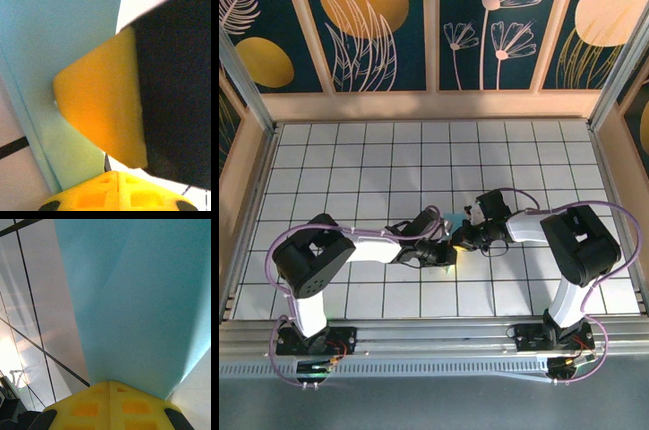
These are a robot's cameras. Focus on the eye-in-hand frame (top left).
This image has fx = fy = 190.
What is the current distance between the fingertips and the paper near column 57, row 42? 6.9 cm
